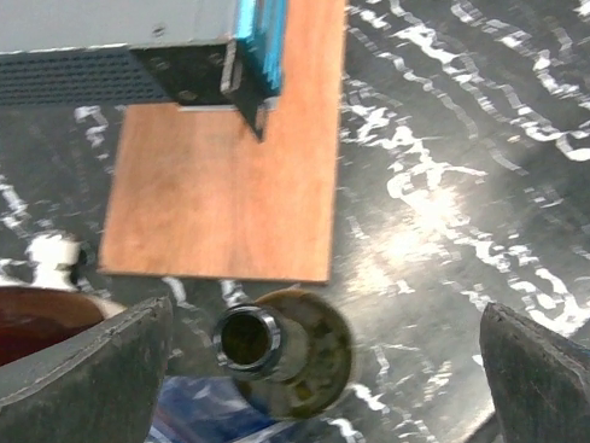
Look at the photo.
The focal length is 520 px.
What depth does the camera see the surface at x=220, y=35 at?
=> 19.0 centimeters
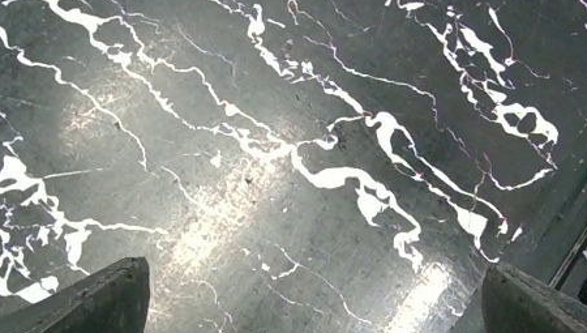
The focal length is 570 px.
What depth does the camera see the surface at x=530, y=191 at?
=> 33.7 centimeters
